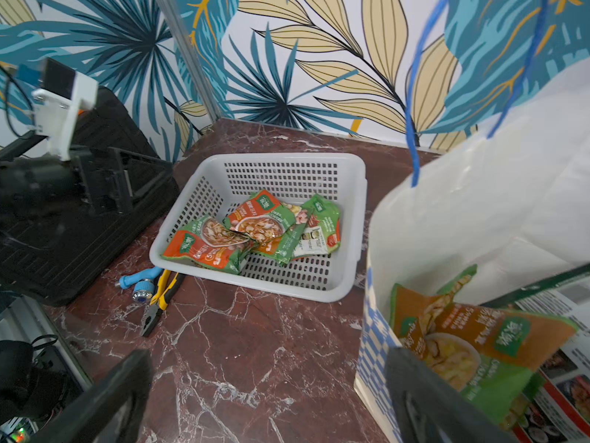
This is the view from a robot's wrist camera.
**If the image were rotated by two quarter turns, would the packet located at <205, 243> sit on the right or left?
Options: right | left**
right

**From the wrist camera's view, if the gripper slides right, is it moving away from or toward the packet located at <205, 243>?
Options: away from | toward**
away from

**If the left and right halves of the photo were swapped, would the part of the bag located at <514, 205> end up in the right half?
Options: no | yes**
no

